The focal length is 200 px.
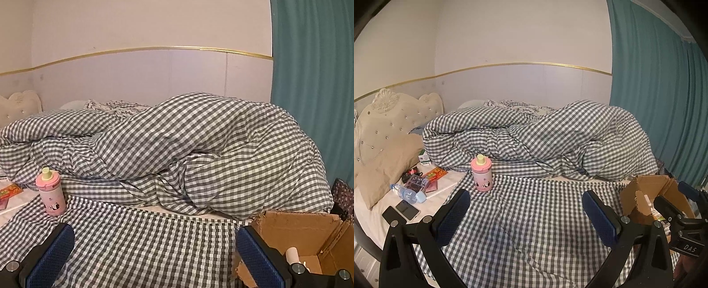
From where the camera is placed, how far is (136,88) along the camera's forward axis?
1391 mm

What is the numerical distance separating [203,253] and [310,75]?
147.3 centimetres

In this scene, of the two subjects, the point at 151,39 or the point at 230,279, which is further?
the point at 151,39

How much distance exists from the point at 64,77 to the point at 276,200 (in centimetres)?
173.3

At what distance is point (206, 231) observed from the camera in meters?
0.508

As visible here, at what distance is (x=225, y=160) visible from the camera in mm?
525

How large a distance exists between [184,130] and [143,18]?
3.725 feet

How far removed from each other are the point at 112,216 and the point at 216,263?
343mm

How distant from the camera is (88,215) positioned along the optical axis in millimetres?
543

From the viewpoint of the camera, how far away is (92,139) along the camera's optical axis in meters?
0.635

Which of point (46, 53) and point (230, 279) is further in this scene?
point (46, 53)

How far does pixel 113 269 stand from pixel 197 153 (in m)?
0.374

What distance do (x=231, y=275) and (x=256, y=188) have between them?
9.43 inches

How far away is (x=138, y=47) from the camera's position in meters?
1.283

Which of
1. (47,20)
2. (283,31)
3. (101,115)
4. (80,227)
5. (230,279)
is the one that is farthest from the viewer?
(47,20)

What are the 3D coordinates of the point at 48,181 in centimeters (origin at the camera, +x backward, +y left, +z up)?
(-49.4, 39.1, -10.6)

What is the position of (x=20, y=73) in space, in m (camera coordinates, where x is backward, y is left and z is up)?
(-1.299, 1.412, 0.724)

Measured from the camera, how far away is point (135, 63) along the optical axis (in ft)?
4.360

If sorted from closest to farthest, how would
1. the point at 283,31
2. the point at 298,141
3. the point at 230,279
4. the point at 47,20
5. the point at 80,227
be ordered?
the point at 230,279 → the point at 80,227 → the point at 298,141 → the point at 283,31 → the point at 47,20

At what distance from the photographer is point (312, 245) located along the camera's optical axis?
1.185 ft

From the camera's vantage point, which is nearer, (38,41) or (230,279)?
(230,279)

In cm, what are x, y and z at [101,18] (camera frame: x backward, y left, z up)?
(-122.4, 54.9, 101.0)

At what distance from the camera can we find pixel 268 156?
515 millimetres
